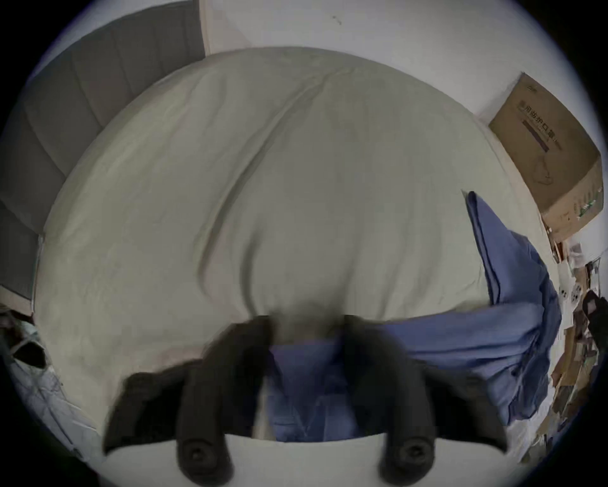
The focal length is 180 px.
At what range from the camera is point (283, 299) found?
0.104 m

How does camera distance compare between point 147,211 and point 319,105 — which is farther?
point 319,105

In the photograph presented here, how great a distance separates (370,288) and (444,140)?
29.2cm

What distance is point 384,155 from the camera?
0.161 metres

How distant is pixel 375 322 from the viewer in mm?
103

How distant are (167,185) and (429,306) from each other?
0.786 feet

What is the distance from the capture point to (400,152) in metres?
0.168

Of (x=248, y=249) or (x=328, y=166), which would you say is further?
(x=328, y=166)

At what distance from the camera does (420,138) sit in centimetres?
19.2

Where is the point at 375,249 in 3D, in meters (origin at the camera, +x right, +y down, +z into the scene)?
(0.050, 0.004, 0.121)

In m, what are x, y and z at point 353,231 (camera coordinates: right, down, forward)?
(0.035, -0.009, 0.124)

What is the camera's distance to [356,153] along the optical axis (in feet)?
0.514

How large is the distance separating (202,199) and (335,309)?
0.412 feet

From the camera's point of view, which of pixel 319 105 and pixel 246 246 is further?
pixel 319 105

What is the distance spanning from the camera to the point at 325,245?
11.9 cm

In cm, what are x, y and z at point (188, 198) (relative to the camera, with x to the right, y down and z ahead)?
(-9.4, -3.7, 12.4)

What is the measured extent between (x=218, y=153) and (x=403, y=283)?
192 mm

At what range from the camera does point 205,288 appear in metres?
0.102

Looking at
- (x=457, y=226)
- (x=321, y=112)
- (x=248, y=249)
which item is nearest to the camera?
(x=248, y=249)

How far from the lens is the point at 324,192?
0.135 metres

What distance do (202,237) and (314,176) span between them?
0.099 metres

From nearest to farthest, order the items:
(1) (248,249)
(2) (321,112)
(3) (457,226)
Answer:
(1) (248,249) → (3) (457,226) → (2) (321,112)

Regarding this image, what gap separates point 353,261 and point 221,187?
0.114 meters
